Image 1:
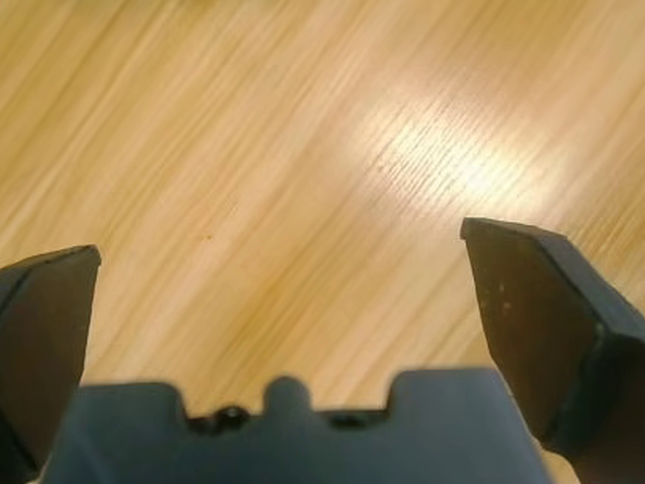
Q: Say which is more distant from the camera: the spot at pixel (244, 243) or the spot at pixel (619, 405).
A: spot at pixel (244, 243)
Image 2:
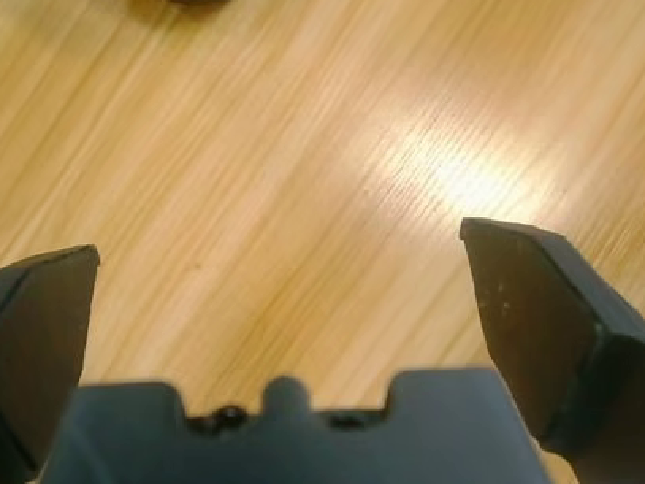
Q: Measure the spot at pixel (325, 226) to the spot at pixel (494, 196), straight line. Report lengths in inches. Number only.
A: 3.5
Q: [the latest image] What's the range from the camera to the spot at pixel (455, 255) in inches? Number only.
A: 9.8
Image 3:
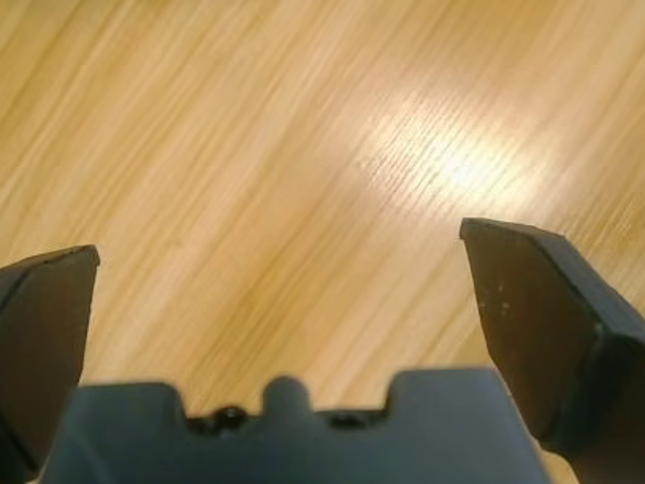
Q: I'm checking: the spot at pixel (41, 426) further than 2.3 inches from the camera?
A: Yes
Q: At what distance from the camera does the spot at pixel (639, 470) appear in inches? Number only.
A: 2.9
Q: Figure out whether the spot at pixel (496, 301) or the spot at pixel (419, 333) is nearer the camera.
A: spot at pixel (496, 301)
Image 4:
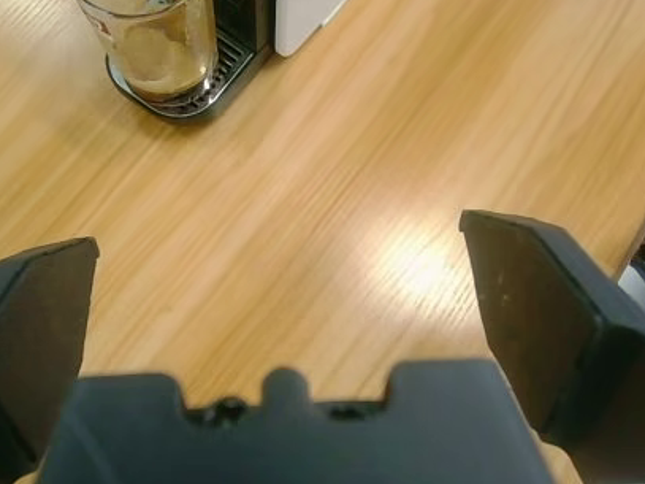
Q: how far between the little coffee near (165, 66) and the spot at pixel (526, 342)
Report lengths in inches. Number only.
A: 9.6
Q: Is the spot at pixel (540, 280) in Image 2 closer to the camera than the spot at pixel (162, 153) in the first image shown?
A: Yes
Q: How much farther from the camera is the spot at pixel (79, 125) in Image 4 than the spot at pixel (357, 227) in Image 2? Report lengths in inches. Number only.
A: 3.1
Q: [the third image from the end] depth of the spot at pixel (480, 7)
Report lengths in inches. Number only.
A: 10.1
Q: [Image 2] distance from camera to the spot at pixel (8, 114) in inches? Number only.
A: 8.8
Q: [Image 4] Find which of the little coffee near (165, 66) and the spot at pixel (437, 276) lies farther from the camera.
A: spot at pixel (437, 276)
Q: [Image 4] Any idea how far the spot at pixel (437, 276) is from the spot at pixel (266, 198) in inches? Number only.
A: 5.0
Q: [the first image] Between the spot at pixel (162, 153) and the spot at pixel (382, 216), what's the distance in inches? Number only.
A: 4.5
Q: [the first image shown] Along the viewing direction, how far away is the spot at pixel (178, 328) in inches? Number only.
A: 9.0
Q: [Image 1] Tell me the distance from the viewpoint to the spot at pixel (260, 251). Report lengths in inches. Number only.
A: 9.3
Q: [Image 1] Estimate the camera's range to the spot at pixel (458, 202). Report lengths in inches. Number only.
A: 9.9
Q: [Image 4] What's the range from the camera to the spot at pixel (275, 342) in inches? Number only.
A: 11.7
